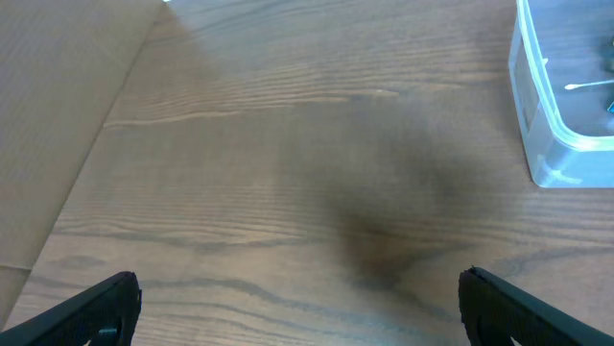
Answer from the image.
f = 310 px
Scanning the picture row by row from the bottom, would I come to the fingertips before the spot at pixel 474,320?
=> no
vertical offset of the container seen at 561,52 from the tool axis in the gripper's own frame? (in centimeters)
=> 4 up
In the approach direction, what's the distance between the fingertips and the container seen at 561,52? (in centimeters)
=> 29
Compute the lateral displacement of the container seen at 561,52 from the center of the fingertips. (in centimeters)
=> 28 right
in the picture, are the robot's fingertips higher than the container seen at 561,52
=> no
